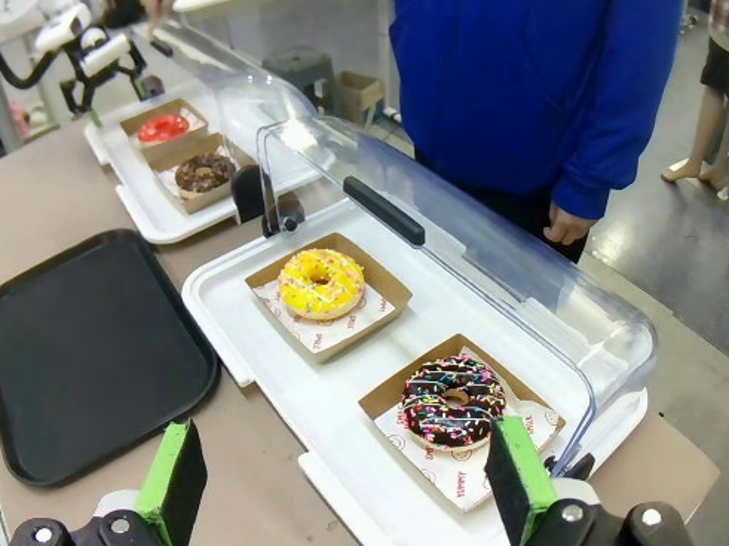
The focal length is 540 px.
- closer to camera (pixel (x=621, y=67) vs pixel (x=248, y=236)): pixel (x=621, y=67)
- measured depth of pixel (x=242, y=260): 635 millimeters
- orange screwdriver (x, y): can't see any orange screwdriver
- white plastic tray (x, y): (x=306, y=401)
